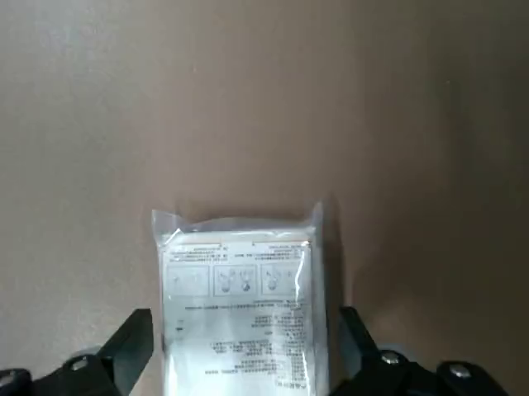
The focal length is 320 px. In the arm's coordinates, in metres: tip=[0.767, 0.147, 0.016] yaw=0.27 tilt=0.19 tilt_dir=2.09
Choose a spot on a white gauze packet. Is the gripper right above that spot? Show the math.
White gauze packet: pixel (239, 322)
Going straight down, the gripper lands at: (248, 311)
Error right in the picture ≈ -0.002 m
Error up in the picture ≈ 0.000 m
Picture right, in the arm's axes = (cos(yaw), sin(yaw)) = (cos(0.27), sin(0.27)) = (0.964, 0.267)
Picture up, in the arm's axes = (-sin(yaw), cos(yaw)) = (-0.267, 0.964)
Move = error right * picture right + error up * picture up = -0.002 * (0.964, 0.267) + 0.000 * (-0.267, 0.964) = (-0.002, -0.001) m
New position = tip + move = (0.767, 0.147) + (-0.002, -0.001) = (0.765, 0.146) m
Length of the move = sqrt((-0.002)^2 + (-0.001)^2) = 0.002 m
Lined up (within 0.02 m)? 0.002 < 0.02, so yes
